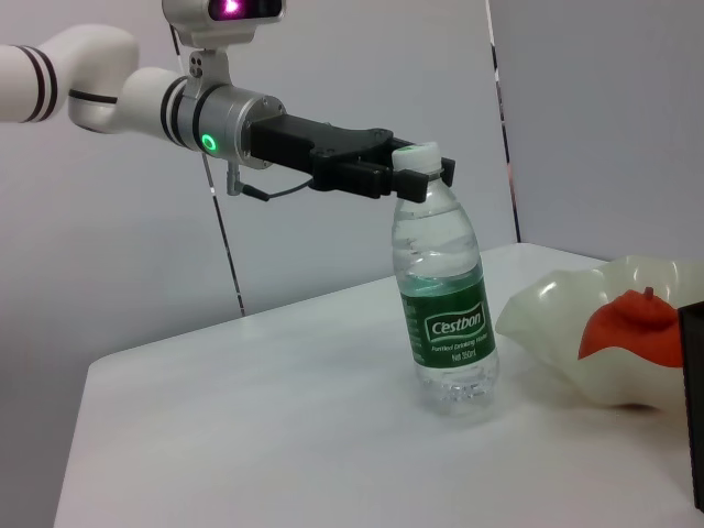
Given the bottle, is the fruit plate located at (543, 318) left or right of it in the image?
right
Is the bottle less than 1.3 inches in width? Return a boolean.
false
